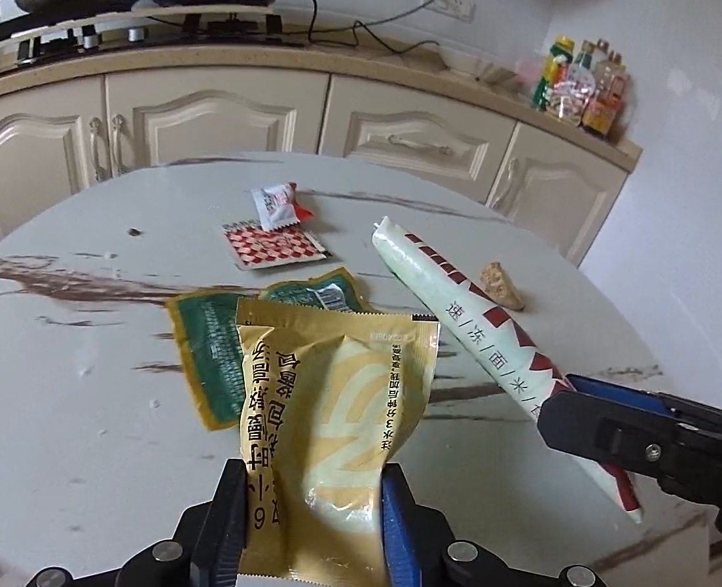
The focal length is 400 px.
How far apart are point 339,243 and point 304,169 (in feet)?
0.421

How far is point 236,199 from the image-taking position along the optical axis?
28.7 centimetres

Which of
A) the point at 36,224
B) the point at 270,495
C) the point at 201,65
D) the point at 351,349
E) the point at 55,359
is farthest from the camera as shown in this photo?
the point at 201,65

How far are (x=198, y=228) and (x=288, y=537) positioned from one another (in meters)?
0.207

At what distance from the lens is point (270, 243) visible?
246mm

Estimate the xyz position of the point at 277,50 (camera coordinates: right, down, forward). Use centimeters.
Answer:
(-11.6, -39.7, 56.4)

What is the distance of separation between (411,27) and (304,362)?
49.30 inches

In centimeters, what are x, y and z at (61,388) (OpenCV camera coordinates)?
(-12.6, 3.5, 13.6)

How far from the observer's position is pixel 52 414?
0.409 feet

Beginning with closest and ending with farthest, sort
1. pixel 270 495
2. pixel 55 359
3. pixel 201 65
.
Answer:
1. pixel 270 495
2. pixel 55 359
3. pixel 201 65

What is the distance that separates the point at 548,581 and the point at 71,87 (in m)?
0.778

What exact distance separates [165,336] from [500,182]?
2.605 ft

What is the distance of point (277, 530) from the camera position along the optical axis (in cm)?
9.2

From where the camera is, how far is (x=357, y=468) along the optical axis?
0.100m

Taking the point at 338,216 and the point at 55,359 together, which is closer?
the point at 55,359

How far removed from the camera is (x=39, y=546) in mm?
84

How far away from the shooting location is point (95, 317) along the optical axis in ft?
0.558

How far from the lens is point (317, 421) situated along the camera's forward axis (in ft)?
0.349

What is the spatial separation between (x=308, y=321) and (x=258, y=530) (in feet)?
0.195

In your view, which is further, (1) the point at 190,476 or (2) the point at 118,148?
(2) the point at 118,148

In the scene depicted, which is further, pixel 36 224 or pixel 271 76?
pixel 271 76

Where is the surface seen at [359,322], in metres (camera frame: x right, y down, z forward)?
(0.000, 0.008, 0.117)

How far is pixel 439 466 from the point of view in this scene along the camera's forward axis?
0.153m
